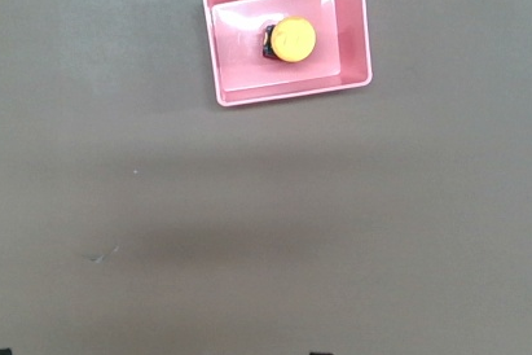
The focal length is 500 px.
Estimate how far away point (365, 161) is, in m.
0.549
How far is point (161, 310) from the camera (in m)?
0.585
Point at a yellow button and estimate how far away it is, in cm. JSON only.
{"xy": [291, 38], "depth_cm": 44.2}
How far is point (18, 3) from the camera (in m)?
0.509
